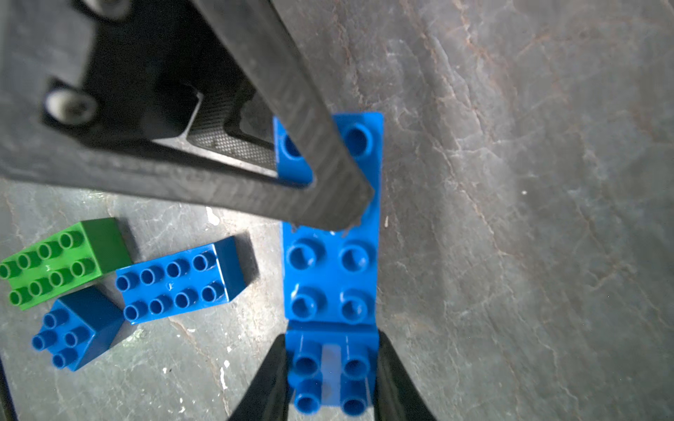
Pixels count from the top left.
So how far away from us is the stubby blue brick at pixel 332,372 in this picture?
About 83 millimeters
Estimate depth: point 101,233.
About 144 millimeters
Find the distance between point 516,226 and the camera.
About 125 millimeters
